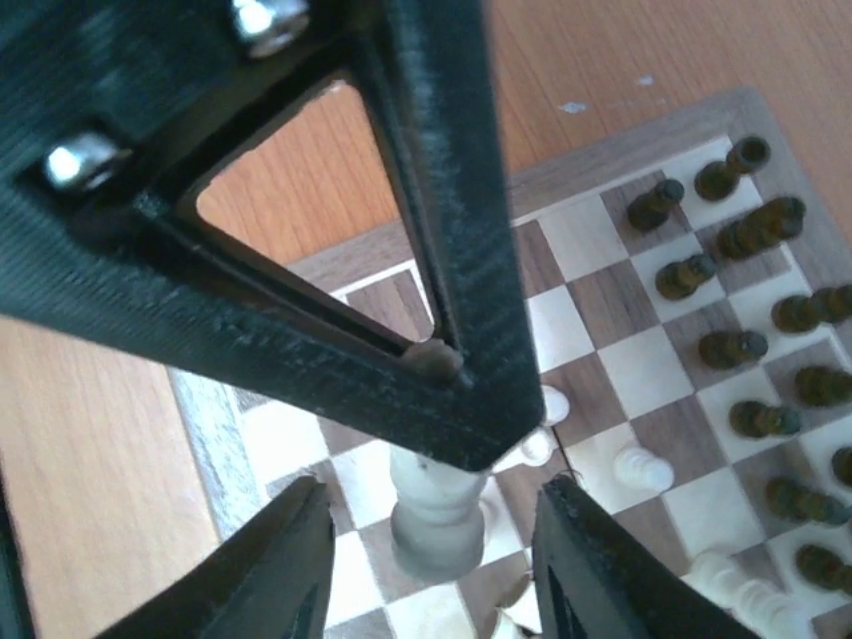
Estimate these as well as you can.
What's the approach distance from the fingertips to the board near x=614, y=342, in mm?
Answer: 119 millimeters
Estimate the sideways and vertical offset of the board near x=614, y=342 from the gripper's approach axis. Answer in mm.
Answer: 74 millimeters to the right, 30 millimeters down
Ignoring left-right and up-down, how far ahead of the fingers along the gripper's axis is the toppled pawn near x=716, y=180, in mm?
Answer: 146 millimeters
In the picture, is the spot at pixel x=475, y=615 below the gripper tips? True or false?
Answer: true
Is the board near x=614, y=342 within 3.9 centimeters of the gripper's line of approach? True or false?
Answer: false
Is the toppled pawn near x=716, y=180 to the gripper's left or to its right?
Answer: right
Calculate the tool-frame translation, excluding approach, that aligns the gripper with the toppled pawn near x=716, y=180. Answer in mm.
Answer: 115 millimeters to the right, 31 millimeters up
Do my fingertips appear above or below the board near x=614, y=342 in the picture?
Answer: below
